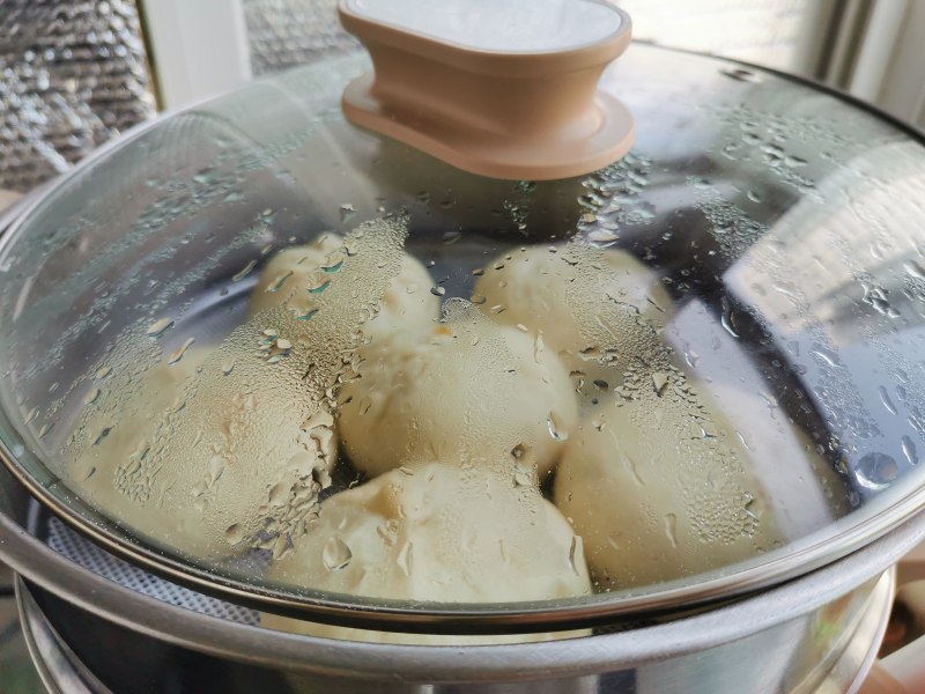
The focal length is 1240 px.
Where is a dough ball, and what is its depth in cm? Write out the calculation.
Position in the image: (436, 546)
Opposite edges: (269, 567), (579, 539)
Size in pixels = sqrt((579 - 269)^2 + (567 - 539)^2) = 311 px
Real size ≈ 8.5 cm
Depth = focal length * real size / size in pixels = 1240 * 8.5 / 311 = 33.9 cm
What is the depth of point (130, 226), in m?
0.429
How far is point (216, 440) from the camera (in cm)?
34.8
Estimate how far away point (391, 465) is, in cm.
35.2
